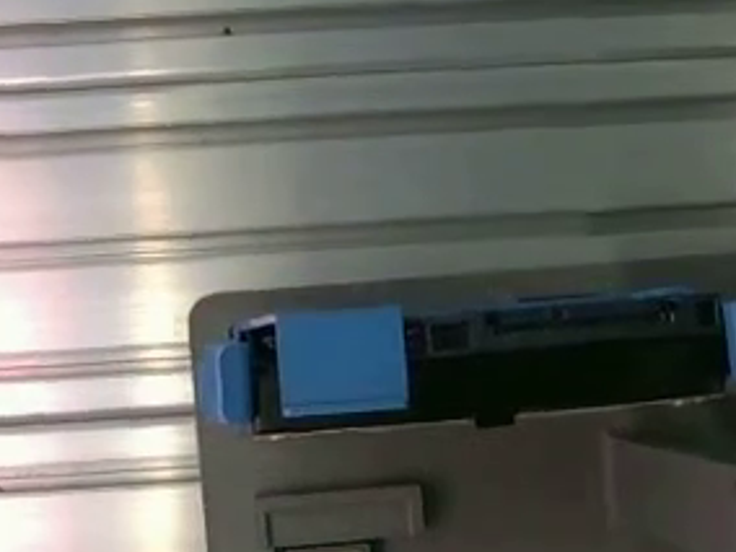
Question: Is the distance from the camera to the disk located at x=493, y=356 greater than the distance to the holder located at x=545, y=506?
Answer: no

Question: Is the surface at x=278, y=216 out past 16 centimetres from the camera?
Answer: yes

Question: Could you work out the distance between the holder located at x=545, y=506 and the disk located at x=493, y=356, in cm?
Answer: ~16 centimetres

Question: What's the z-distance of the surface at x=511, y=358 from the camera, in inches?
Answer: ~9 inches

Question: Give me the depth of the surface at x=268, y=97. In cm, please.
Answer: ~38 centimetres

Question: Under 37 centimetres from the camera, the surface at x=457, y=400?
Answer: yes

